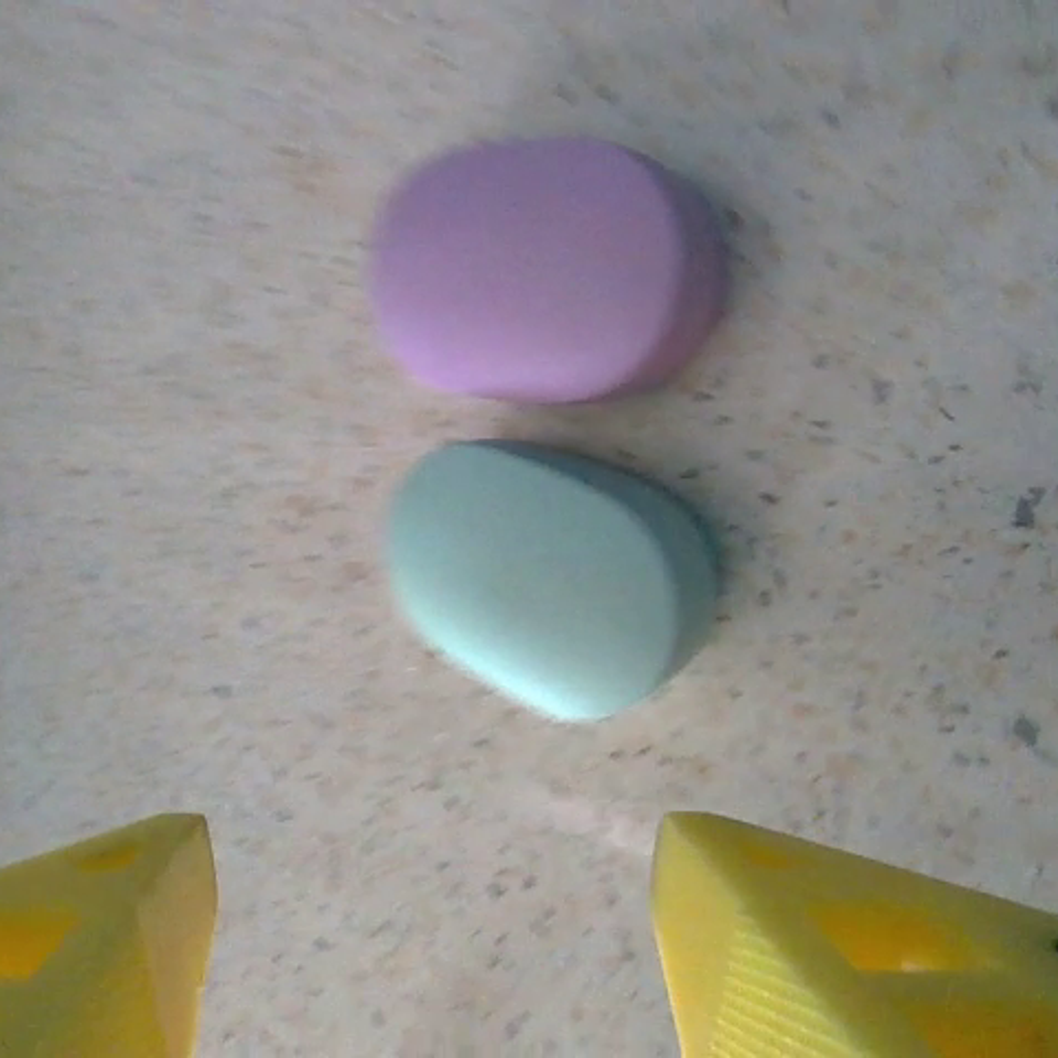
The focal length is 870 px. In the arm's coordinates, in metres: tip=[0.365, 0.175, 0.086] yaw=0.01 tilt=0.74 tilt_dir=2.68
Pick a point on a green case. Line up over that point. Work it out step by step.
Green case: pixel (549, 578)
Spot straight below the gripper: (705, 679)
Error right in the picture ≈ -0.017 m
Error up in the picture ≈ 0.020 m
Picture right, in the arm's axes = (cos(yaw), sin(yaw)) = (cos(0.01), sin(0.01)) = (1.000, 0.010)
Picture up, in the arm's axes = (-sin(yaw), cos(yaw)) = (-0.010, 1.000)
Move = error right × picture right + error up × picture up = -0.017 × (1.000, 0.010) + 0.020 × (-0.010, 1.000) = (-0.017, 0.020) m
Goal = tip + move = (0.365, 0.175) + (-0.017, 0.020) = (0.348, 0.195) m
Length of the move = √((-0.017)² + 0.020²) = 0.026 m
Lined up before moving (within 0.02 m)? 0.026 ≥ 0.02, so no
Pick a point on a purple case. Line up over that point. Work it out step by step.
Purple case: pixel (547, 270)
Spot straight below the gripper: (705, 679)
Error right in the picture ≈ -0.016 m
Error up in the picture ≈ 0.068 m
Picture right, in the arm's axes = (cos(yaw), sin(yaw)) = (cos(0.01), sin(0.01)) = (1.000, 0.010)
Picture up, in the arm's axes = (-sin(yaw), cos(yaw)) = (-0.010, 1.000)
Move = error right × picture right + error up × picture up = -0.016 × (1.000, 0.010) + 0.068 × (-0.010, 1.000) = (-0.017, 0.068) m
Goal = tip + move = (0.365, 0.175) + (-0.017, 0.068) = (0.348, 0.243) m
Length of the move = √((-0.017)² + 0.068²) = 0.070 m
Lined up before moving (within 0.02 m)? 0.070 ≥ 0.02, so no
